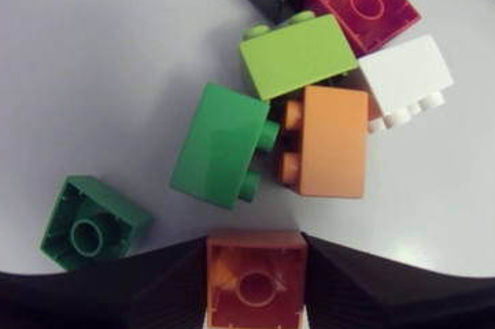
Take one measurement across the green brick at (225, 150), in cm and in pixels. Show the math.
True size ≈ 3.1 cm
Edge pixels: (207, 200), (246, 96)
Apparent size = √((246 - 207)² + (200 - 96)²) = 111 px
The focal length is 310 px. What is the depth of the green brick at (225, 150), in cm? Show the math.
Depth = focal length × true size / apparent size = 310 × 3.1 / 111 = 8.7 cm
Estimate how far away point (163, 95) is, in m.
0.116
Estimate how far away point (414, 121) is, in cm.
11.9
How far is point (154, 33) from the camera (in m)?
0.116
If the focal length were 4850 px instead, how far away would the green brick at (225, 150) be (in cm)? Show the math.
Depth = focal length × true size / apparent size = 4850 × 3.1 / 111 = 135.5 cm
